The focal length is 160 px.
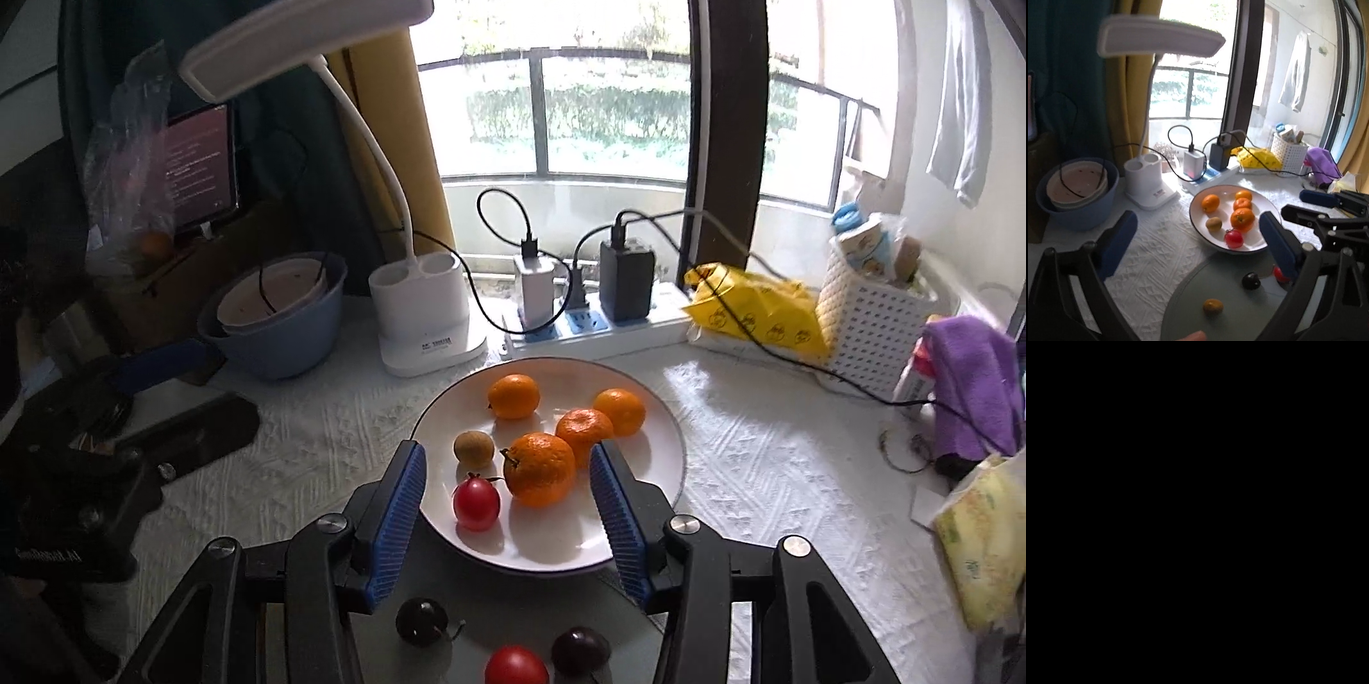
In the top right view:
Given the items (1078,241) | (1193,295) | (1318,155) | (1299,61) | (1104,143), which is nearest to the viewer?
(1193,295)

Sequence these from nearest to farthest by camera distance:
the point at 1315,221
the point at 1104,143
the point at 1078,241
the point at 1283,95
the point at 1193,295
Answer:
the point at 1315,221
the point at 1193,295
the point at 1078,241
the point at 1104,143
the point at 1283,95

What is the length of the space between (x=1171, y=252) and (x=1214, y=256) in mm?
69

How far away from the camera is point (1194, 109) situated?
51.5cm

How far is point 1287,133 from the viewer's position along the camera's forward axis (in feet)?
1.391

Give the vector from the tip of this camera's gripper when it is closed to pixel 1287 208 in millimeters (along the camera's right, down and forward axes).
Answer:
(96, 6, 16)

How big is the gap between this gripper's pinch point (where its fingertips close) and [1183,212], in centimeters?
19.0

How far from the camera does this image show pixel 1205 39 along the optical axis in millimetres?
144

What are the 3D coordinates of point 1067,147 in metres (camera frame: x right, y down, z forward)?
(-0.316, -0.055, 0.293)

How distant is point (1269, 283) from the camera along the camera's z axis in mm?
185

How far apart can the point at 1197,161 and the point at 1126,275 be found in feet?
0.867

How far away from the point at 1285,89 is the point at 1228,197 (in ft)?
5.419

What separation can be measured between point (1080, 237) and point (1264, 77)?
2.301 metres

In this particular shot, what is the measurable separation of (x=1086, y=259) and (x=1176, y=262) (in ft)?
0.613

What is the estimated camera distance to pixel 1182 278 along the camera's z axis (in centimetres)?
19.2

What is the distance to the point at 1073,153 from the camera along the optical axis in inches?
11.87

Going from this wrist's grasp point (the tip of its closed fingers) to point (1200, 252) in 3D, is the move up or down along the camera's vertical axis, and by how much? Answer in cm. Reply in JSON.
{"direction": "down", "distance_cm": 9.9}

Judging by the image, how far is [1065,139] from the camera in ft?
0.928

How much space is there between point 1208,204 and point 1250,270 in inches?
5.73

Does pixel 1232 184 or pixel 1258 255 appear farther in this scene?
pixel 1232 184

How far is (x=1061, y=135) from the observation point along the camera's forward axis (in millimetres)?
276

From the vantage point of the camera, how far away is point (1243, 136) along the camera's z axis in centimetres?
51.1

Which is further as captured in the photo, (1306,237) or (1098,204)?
(1306,237)

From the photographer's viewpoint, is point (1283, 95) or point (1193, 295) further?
point (1283, 95)

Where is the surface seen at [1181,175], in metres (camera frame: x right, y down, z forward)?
(-0.041, 0.011, 0.384)

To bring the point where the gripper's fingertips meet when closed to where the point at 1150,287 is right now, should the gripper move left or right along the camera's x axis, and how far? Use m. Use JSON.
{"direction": "left", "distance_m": 0.062}

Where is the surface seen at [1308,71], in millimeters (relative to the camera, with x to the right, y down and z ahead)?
(982, -871, 971)
